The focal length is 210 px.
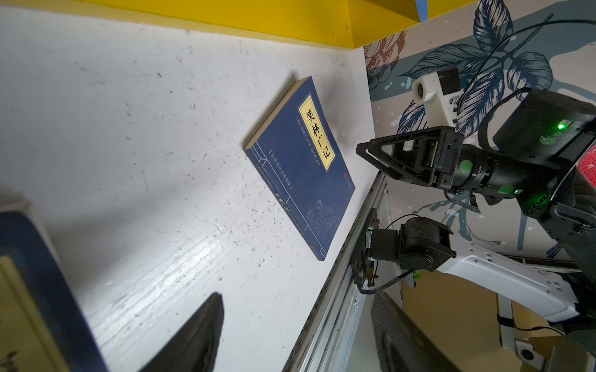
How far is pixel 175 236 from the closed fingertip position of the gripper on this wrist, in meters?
0.089

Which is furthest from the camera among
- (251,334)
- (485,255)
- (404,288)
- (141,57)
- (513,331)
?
(404,288)

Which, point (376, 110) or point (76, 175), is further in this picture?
point (376, 110)

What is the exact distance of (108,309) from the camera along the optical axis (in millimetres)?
105

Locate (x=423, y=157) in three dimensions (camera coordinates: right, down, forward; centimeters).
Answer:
(15.1, -2.6, 24.9)

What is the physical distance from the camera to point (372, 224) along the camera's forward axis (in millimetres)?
505

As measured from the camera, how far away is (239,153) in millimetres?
182

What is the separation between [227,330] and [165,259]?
0.254ft

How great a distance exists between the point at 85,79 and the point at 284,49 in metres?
0.196

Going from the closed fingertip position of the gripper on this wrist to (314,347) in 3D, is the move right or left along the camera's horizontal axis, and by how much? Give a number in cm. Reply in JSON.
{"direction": "right", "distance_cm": 2.4}

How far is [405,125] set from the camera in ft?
2.054

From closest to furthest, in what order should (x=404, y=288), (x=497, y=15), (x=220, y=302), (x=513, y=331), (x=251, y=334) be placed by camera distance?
(x=220, y=302)
(x=251, y=334)
(x=497, y=15)
(x=513, y=331)
(x=404, y=288)

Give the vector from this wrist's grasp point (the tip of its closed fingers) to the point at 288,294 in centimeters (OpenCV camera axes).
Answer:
(-0.8, 6.6, 13.8)

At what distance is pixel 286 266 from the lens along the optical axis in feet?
0.761

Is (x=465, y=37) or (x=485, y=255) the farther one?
(x=465, y=37)

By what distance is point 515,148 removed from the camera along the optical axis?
0.241m

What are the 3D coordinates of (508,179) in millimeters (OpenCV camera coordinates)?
(265, -2, 262)

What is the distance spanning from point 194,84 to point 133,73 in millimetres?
37

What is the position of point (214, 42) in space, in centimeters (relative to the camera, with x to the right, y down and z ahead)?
(-6.5, -10.3, 16.5)

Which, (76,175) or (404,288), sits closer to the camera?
(76,175)

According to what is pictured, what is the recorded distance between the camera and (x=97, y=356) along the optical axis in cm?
8.6

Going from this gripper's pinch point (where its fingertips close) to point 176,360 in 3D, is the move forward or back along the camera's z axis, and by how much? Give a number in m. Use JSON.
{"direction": "back", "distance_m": 0.034}

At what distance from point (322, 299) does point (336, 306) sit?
0.169 ft

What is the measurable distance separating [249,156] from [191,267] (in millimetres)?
94

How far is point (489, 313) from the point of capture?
0.787 m

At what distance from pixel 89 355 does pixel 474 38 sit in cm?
73.9

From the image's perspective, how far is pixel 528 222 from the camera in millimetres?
565
